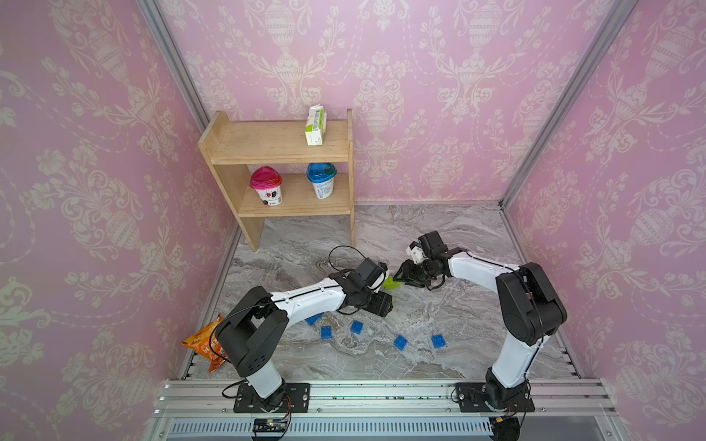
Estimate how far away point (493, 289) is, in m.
0.572
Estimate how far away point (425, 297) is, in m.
0.946
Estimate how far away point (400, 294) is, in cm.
95.3
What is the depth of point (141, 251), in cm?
70.2
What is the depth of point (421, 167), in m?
1.110
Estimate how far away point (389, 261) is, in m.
1.042
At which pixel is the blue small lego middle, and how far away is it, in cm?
(357, 327), 86.3 cm
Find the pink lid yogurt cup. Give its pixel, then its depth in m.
(266, 180), 0.847 m
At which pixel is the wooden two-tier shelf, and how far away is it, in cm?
(222, 138), 80.1 cm
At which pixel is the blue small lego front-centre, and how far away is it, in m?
(400, 341), 0.834 m
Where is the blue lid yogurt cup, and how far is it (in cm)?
(323, 174), 87.8 cm
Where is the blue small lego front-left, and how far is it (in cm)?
(325, 332), 85.5 cm
